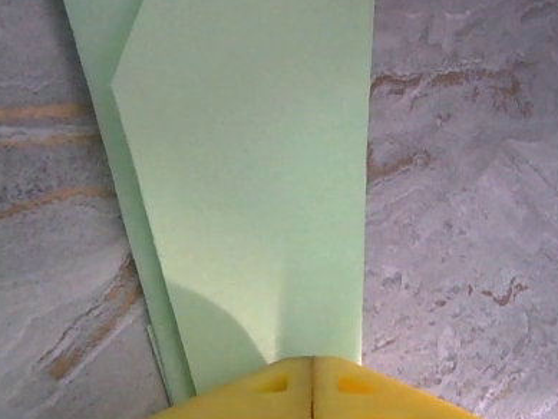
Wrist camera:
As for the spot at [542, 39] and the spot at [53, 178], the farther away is the spot at [542, 39].
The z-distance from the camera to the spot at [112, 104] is 8cm.
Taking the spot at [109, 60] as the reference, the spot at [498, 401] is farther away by 5cm.
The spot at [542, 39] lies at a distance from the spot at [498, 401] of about 9cm.
